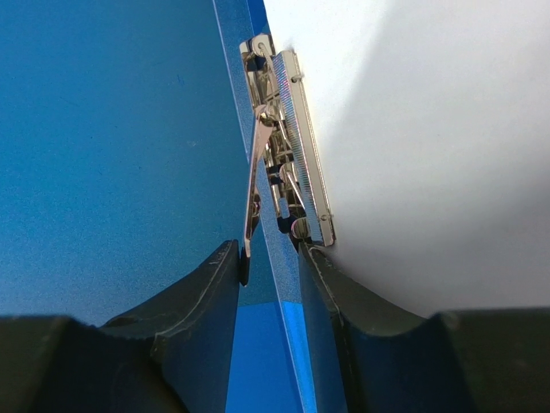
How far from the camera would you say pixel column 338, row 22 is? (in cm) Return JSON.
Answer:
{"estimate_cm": 10.8}
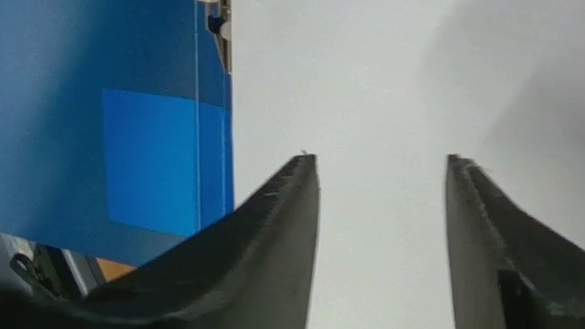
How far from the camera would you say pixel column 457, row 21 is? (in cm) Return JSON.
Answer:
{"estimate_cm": 17.7}
